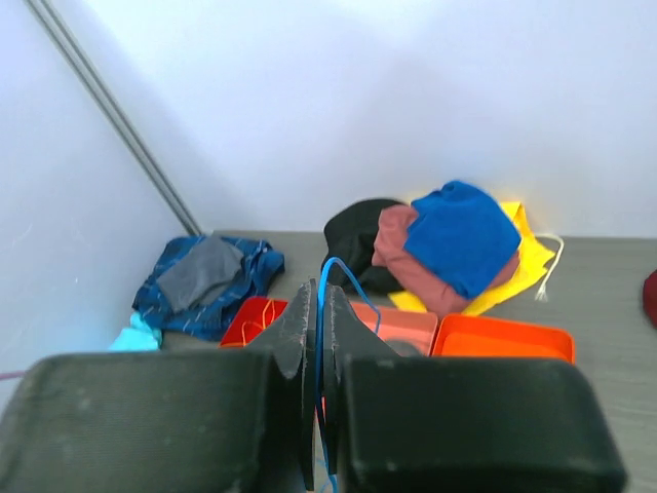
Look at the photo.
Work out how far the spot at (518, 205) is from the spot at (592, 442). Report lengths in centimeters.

75.1 centimetres.

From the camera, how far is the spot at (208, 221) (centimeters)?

107.4 centimetres.

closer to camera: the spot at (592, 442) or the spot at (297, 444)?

The spot at (592, 442).

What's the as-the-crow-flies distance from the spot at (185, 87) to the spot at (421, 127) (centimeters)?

45.9 centimetres.

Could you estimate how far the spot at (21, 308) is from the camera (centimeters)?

72.4 centimetres.

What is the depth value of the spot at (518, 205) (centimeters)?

70.7 centimetres.

